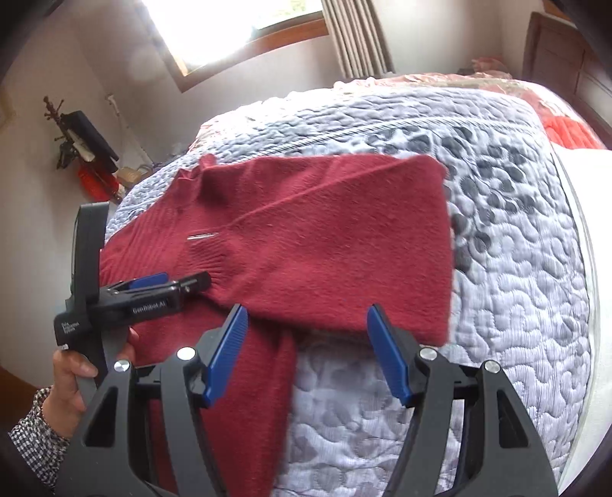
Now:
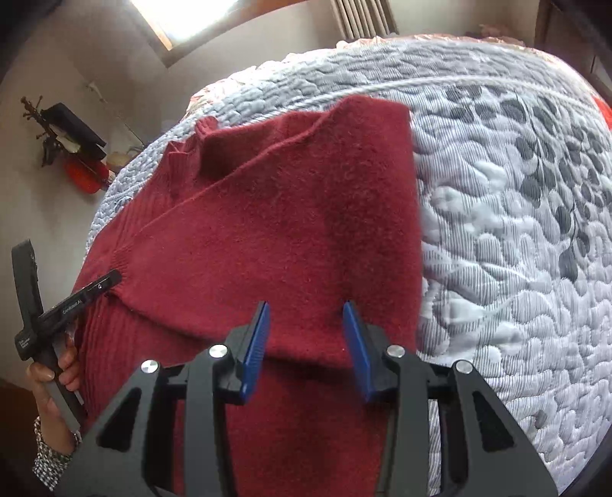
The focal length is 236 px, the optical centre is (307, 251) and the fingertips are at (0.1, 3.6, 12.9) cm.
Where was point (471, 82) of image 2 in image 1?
[389, 127]
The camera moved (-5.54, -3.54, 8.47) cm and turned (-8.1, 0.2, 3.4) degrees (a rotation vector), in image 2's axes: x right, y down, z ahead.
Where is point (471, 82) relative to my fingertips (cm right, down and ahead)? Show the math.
Match in image 1: (389, 127)
Lens distortion: too large to triangulate
Estimated depth ≈ 12.5 cm
Right of the camera ≈ 14.2 cm
Down from the camera ≈ -14.7 cm
From the fingertips = (right, down, depth) − fingertips = (14.2, -14.7, 12.5) − (0.1, 3.6, 12.9) = (14.1, -18.3, -0.4) cm
Between the fingers? no
